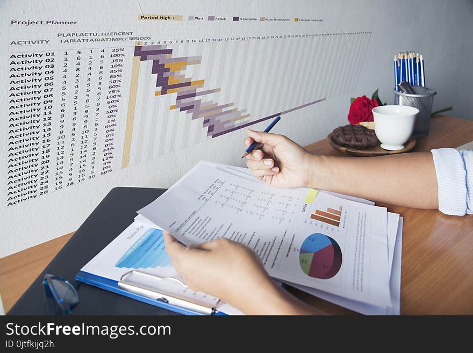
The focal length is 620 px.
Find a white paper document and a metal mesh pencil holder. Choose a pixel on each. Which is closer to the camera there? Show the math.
White paper document: at (284, 230), depth ≈ 77.9 cm
Metal mesh pencil holder: at (421, 105), depth ≈ 123.2 cm
Comparison: 77.9 < 123.2
Closer to the camera: white paper document
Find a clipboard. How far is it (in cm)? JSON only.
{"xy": [151, 292], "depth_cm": 68.5}
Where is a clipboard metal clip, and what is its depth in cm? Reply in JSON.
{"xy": [162, 295], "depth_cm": 68.3}
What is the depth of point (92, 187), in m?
0.921
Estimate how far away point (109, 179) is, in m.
0.940
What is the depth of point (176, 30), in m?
0.941
